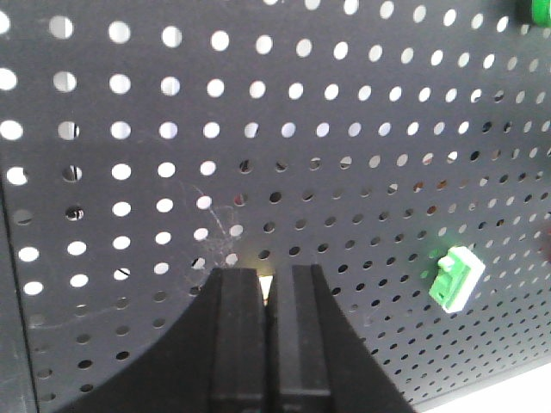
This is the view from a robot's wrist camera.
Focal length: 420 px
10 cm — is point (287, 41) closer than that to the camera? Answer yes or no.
No
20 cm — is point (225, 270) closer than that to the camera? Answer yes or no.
Yes
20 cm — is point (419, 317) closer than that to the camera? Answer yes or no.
No
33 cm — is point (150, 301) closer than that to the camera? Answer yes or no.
Yes
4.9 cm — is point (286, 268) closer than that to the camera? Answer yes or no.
No
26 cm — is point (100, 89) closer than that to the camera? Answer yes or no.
Yes
